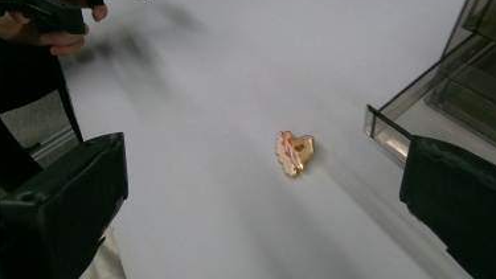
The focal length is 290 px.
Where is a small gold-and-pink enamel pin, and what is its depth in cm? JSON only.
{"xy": [292, 148], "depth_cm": 21.7}
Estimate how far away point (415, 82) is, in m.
0.159
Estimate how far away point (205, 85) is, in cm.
29.3
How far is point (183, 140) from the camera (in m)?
0.260
